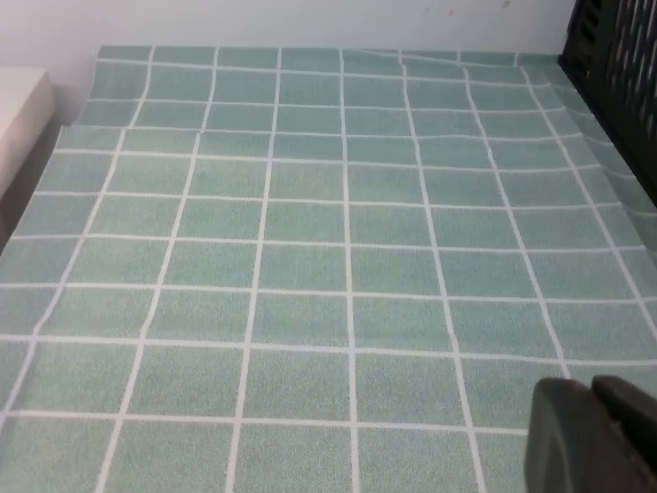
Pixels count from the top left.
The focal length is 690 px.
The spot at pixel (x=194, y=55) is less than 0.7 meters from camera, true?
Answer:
Yes.
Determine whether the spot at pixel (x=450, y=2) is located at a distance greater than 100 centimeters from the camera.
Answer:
No.
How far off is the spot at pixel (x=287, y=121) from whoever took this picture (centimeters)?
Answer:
The camera is 48.6 centimeters from the spot at pixel (x=287, y=121).
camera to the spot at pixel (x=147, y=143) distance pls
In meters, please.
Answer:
Its depth is about 0.456 meters.
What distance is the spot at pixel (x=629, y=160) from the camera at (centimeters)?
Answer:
46.0 centimeters from the camera.
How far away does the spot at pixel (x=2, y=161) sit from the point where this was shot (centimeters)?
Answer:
45.2 centimeters or so.
